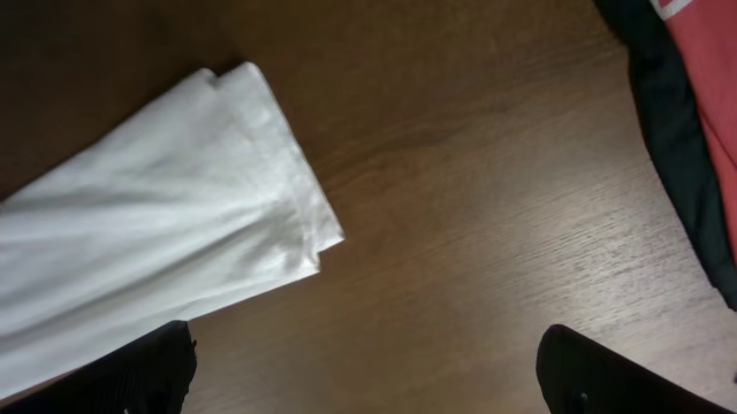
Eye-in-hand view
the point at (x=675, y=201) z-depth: 26.6 cm
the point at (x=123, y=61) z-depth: 26.1 cm
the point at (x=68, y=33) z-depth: 25.8 cm
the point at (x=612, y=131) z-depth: 25.9 cm
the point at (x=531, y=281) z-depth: 28.8 cm
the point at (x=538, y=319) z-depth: 29.6 cm
